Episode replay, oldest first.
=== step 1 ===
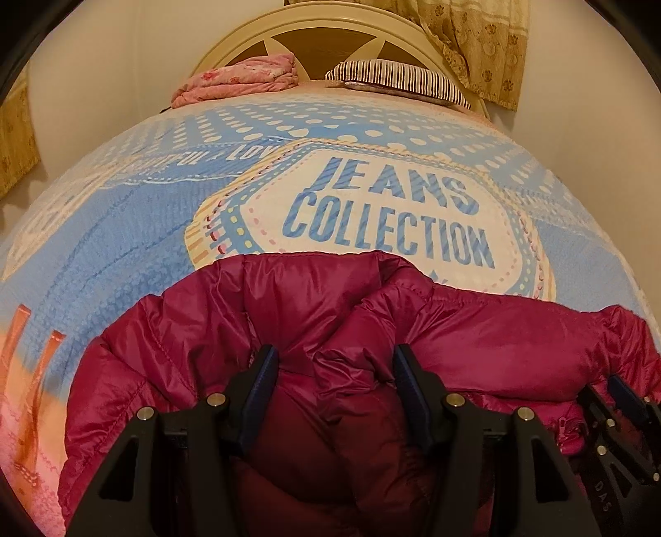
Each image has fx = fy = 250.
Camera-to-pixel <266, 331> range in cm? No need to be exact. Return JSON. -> {"answer_cm": 11}
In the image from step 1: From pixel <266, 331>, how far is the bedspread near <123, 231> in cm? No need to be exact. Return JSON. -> {"answer_cm": 20}
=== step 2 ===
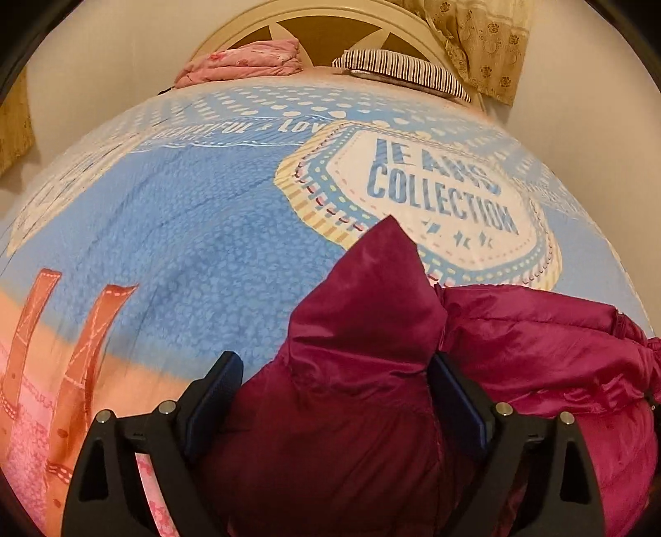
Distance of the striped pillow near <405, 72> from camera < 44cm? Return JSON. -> {"answer": false}
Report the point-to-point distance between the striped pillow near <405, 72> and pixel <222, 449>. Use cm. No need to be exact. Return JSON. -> {"answer_cm": 128}
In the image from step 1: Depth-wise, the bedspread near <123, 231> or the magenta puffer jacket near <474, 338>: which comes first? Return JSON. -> {"answer": "magenta puffer jacket"}
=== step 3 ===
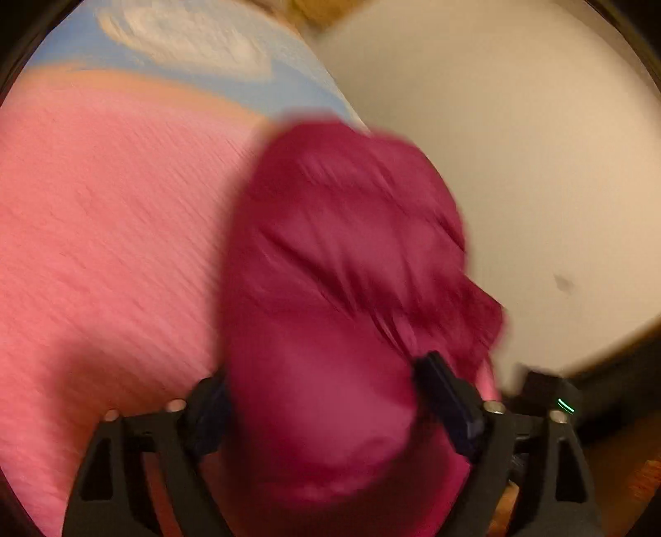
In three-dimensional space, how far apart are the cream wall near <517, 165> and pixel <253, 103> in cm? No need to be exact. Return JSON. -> {"answer_cm": 130}
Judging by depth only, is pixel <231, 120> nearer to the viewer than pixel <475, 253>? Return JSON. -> {"answer": true}
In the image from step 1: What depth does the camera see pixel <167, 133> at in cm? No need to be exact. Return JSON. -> {"answer_cm": 42}
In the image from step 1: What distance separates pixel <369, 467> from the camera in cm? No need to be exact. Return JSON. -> {"answer_cm": 7}
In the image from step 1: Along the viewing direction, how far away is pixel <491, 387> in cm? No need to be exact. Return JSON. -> {"answer_cm": 9}
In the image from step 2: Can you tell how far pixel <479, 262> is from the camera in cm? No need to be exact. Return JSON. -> {"answer_cm": 17}
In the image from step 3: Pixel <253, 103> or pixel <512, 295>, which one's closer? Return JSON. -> {"answer": "pixel <253, 103>"}
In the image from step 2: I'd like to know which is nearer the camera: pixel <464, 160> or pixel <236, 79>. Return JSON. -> {"answer": "pixel <464, 160>"}
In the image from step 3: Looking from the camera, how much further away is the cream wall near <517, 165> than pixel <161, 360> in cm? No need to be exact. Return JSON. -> {"answer_cm": 86}
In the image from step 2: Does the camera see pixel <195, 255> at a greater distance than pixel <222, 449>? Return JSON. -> {"answer": true}
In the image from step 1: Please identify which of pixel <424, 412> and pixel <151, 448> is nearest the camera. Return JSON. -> {"answer": "pixel <151, 448>"}
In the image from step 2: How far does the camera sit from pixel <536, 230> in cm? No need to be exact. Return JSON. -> {"answer_cm": 22}
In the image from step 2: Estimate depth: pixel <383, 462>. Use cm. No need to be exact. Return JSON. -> {"answer_cm": 8}
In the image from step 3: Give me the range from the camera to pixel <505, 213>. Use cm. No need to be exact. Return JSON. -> {"answer_cm": 104}
